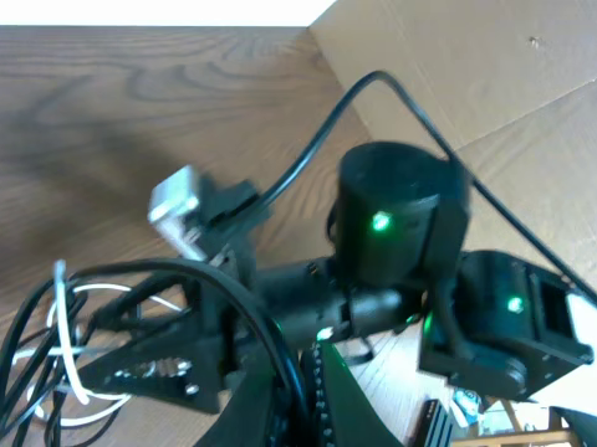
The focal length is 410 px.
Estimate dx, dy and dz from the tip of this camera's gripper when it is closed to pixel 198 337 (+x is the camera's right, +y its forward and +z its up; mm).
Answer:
(-51, 113, -25)

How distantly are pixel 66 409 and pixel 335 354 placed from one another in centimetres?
33.3

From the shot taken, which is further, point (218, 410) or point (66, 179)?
point (66, 179)

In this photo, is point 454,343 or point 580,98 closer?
point 454,343

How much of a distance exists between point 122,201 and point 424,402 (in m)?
0.593

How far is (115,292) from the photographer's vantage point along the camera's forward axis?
395mm

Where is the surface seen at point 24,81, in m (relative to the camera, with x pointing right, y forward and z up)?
(-0.274, 0.399, 0.142)

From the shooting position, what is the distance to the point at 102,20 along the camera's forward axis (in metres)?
0.490

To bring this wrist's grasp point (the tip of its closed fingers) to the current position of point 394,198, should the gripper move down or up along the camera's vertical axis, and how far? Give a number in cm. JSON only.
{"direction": "up", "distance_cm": 4.6}

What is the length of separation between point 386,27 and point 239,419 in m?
0.910

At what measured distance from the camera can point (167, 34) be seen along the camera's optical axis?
57.5 centimetres

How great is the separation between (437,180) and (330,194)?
525 millimetres

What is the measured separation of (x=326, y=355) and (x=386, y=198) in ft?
0.400

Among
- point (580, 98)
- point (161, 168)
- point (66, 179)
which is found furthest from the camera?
point (580, 98)

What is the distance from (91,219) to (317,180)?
40.1 centimetres

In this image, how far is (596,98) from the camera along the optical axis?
0.703m

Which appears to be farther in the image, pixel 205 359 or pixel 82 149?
pixel 82 149

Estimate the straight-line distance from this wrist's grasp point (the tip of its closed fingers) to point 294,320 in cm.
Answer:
14.3

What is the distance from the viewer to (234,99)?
631 millimetres

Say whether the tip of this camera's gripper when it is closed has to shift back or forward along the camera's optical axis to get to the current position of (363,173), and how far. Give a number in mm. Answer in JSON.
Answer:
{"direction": "forward", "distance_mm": 113}

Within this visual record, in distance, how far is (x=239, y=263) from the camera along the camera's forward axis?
0.223 m

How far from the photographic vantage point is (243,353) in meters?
0.209

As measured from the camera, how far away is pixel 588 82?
27.52 inches

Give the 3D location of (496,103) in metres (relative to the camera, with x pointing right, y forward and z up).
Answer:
(0.389, 0.787, 0.235)

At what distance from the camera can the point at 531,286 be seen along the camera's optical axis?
0.784ft

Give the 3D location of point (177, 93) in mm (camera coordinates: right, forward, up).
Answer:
(-164, 546, 176)

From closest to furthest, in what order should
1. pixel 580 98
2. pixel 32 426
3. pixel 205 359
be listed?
1. pixel 205 359
2. pixel 32 426
3. pixel 580 98
